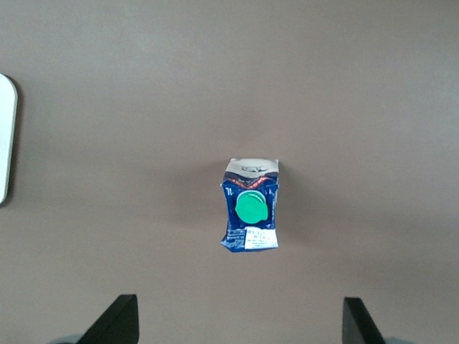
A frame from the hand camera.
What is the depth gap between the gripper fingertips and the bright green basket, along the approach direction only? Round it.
I can't tell, because I don't see any bright green basket.
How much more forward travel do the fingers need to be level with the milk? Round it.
20 cm.
